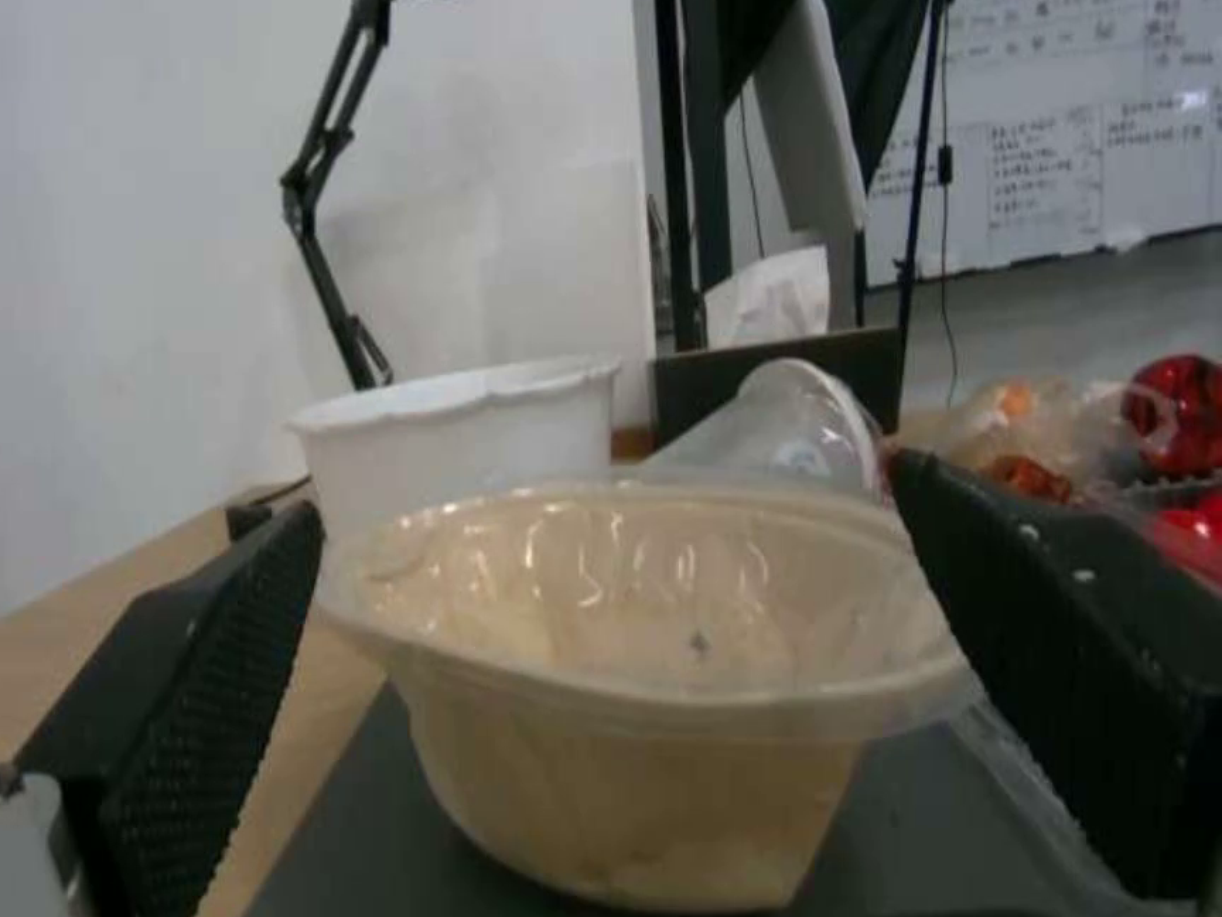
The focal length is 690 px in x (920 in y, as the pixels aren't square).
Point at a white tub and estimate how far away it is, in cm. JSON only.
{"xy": [458, 437], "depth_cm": 36.9}
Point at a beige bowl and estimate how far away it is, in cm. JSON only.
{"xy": [630, 715], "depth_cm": 13.6}
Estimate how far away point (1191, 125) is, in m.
2.23
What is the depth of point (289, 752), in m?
0.29
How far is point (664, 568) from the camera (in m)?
0.26
